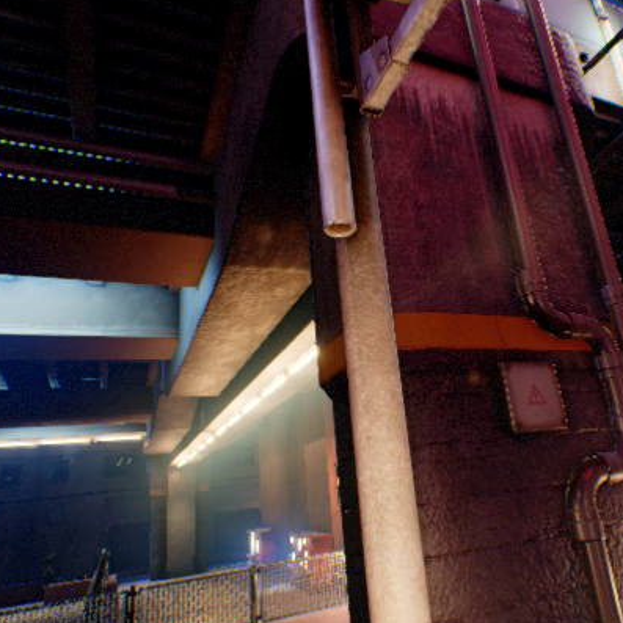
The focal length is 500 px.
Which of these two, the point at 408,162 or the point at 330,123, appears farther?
the point at 408,162

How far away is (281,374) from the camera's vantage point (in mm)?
11394

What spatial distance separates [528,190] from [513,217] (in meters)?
0.78

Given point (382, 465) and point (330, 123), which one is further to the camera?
point (330, 123)

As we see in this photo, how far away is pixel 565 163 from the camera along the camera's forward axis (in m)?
5.54

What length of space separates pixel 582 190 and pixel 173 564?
103 feet

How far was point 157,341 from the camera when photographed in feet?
44.0

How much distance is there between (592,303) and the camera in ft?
16.0

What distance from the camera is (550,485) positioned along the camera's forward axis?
402 cm

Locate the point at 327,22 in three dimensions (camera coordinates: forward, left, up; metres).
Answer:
(2.24, -0.08, 1.28)

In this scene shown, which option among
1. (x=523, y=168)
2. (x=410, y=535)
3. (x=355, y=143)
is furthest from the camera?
(x=523, y=168)

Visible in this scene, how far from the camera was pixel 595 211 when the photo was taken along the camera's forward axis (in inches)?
196

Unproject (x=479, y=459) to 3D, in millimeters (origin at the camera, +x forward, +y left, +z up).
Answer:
(3897, -1367, -1194)

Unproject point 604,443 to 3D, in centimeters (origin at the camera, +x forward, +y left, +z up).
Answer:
(437, -277, -124)

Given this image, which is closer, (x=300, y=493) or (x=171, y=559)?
(x=300, y=493)

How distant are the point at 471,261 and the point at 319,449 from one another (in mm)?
18874

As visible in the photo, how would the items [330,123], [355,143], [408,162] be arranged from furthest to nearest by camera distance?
[408,162], [355,143], [330,123]

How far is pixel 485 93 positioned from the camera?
5.11 m

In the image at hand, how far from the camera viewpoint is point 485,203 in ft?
15.9

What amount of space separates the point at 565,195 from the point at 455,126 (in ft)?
4.96

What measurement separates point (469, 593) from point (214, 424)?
49.4 ft

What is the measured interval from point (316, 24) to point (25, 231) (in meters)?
7.11

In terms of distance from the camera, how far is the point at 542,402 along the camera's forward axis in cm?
407
